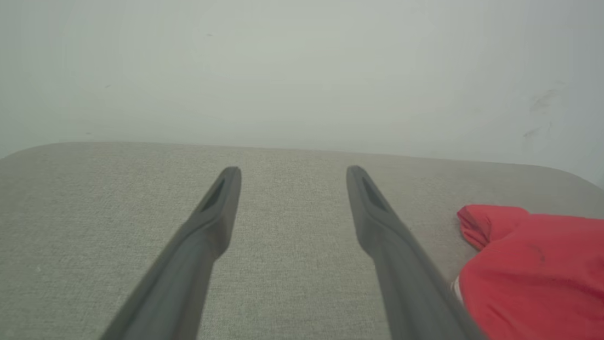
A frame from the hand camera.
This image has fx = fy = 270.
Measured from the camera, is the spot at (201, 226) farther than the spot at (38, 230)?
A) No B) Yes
A
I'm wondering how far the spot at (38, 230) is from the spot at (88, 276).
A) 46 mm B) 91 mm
B
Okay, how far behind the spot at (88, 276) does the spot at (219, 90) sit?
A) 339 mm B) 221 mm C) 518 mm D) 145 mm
A
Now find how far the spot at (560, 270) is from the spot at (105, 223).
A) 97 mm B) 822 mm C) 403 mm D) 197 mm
C
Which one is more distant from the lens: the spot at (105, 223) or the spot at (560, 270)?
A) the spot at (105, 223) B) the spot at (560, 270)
A
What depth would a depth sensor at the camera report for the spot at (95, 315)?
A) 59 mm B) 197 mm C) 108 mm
B
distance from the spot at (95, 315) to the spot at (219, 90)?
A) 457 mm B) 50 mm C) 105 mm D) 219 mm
A
